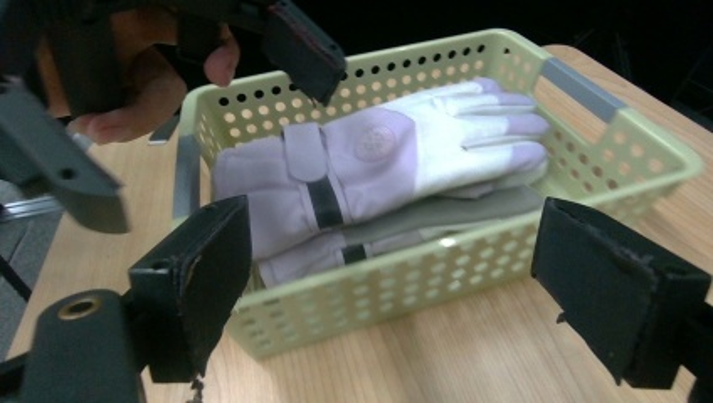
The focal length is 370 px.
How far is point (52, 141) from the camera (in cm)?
9.1
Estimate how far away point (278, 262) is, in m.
0.24
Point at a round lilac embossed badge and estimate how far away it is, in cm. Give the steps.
Pixel: (377, 140)
Opposite edges: (362, 158), (390, 131)
Span in the image = sqrt((390 - 362)^2 + (158 - 131)^2) = 39 px
Real span: about 2.8 cm
Depth = focal length * real span / span in the image = 370 * 2.8 / 39 = 26.6 cm
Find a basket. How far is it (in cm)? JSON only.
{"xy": [623, 163], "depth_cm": 24.6}
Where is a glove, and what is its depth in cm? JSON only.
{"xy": [446, 138], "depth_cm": 24.9}
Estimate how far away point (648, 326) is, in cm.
6.2
